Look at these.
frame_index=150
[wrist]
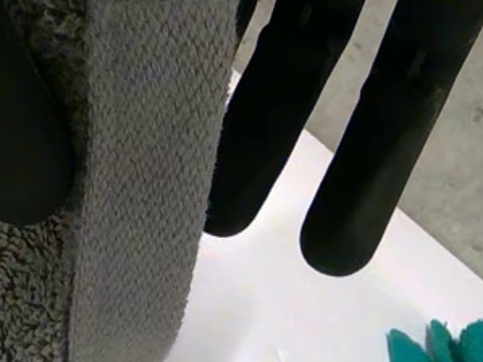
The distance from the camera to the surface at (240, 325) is 27 cm.
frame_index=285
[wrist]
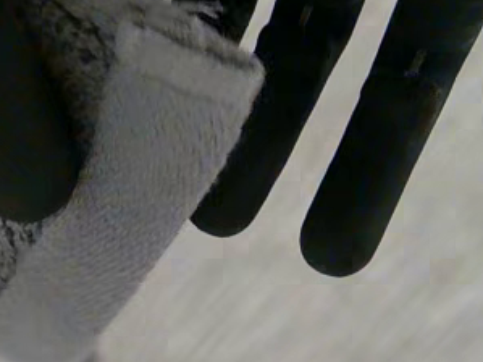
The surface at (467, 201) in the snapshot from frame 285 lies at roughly 53 cm from the camera.
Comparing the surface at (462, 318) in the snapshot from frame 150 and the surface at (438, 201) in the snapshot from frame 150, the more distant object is the surface at (438, 201) in the snapshot from frame 150.
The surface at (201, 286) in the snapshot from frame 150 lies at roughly 28 cm from the camera.
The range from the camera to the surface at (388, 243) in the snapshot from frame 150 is 51 cm.
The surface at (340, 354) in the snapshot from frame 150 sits 31 cm from the camera.
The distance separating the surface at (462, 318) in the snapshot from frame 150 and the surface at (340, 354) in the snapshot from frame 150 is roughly 20 cm.
